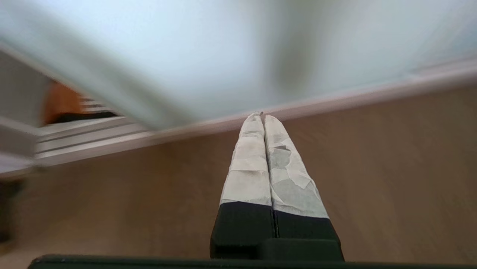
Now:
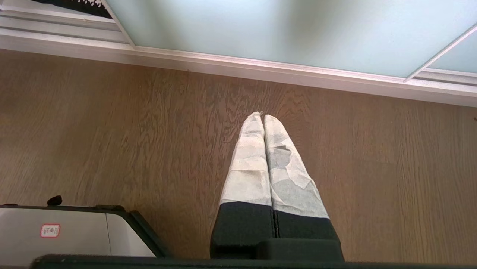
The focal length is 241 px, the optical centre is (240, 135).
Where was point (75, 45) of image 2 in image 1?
[107, 145]
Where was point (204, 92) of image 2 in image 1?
[224, 150]
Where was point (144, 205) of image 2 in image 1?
hidden
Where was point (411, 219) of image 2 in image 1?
[464, 214]
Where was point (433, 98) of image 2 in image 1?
[442, 85]
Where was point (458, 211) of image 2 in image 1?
out of view
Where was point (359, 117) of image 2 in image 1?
[374, 127]
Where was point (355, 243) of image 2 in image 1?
[412, 253]
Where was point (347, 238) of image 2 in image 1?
[402, 251]
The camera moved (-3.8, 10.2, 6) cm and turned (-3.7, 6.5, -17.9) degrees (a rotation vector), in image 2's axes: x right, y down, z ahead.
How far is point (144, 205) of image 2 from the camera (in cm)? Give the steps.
Match in image 1: hidden, so can't triangulate
Estimated depth ≈ 68.4 cm
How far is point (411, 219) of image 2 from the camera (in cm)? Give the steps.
Match in image 1: (464, 214)
Lens distortion: small
Without the rotation = (464, 214) rotated by (3.7, -6.5, 17.9) degrees = (385, 245)
Disparity in x = 385 - 411 = -26 px
Pixels from centre = 385 - 240 = 145 px
Depth = (focal length * move right - pixels from centre * move ahead) / disparity = (241 * (-3.8) - 145 * 6) / (-26) = (-915.8 - 870) / (-26) = -1785.8 / (-26) = 68.7 cm
